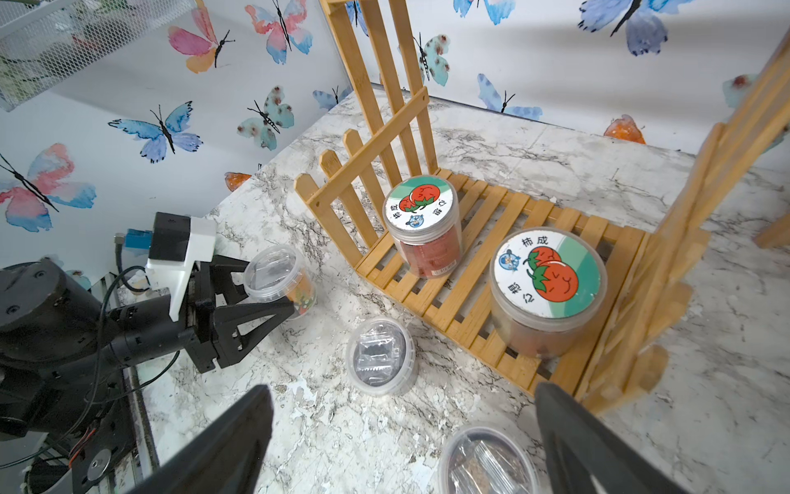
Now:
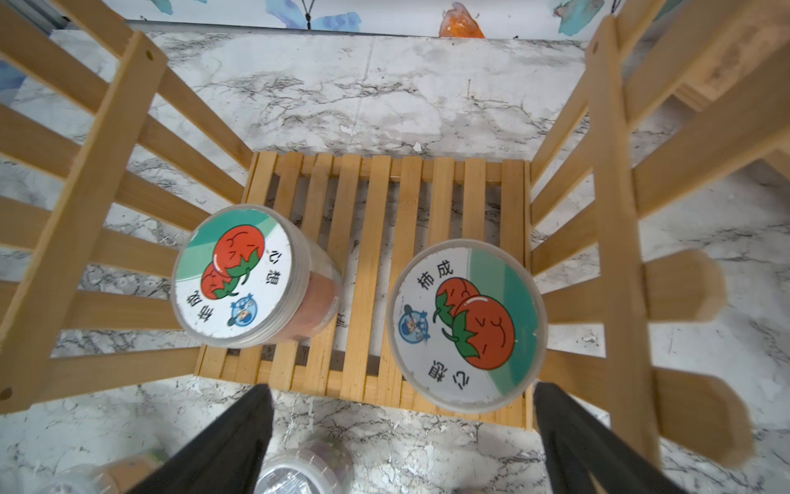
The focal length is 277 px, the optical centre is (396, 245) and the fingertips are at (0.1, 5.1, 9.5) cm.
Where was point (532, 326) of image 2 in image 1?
[592, 290]
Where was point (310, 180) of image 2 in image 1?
[465, 194]
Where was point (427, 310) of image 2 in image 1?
[521, 256]
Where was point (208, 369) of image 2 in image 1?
[362, 268]
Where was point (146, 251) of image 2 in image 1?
[375, 185]
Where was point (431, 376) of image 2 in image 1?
[509, 289]
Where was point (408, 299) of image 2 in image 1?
[511, 247]
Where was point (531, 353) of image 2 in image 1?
[584, 304]
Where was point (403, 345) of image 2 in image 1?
[498, 268]
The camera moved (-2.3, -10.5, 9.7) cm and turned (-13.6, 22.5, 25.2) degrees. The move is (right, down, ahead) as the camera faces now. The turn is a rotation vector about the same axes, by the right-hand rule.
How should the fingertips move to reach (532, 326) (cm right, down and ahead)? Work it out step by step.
In image 1: (592, 290)
Lens distortion: small
Corrected for the turn = (592, 290) rotated by (13.6, -22.5, -25.2) degrees = (451, 170)
Parallax in y = 170 − 326 = -156 px
Pixels from centre = 170 − 245 = -75 px
Depth = (focal length × move down − pixels from centre × move ahead) / parallax = (277 × (-10.5) − (-75) × 9.7) / (-156) = (-2908.5 − (-727.5)) / (-156) = -2181 / (-156) = 14.0 cm
Right of the camera ≈ 6.9 cm
Down from the camera ≈ 3.8 cm
Offset = (right, down, depth) − fingertips = (6.9, 3.8, 14.0) − (0.1, 5.1, 9.5) = (6.8, -1.3, 4.5) cm
Is that point where the fingertips would close? no
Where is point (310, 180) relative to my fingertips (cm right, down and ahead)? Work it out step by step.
In image 1: (465, 194)
Lens distortion: small
Corrected for the turn = (465, 194) rotated by (13.6, -22.5, -25.2) degrees = (313, 121)
Parallax in y = 121 − 180 = -59 px
Pixels from centre = 121 − 245 = -124 px
Depth = (focal length × move down − pixels from centre × move ahead) / parallax = (277 × (-10.5) − (-124) × 9.7) / (-59) = (-2908.5 − (-1202.8)) / (-59) = -1705.7 / (-59) = 28.9 cm
Right of the camera ≈ -9.1 cm
Down from the camera ≈ -6.3 cm
Offset = (right, down, depth) − fingertips = (-9.1, -6.3, 28.9) − (0.1, 5.1, 9.5) = (-9.2, -11.4, 19.4) cm
Is that point where the fingertips would close? no
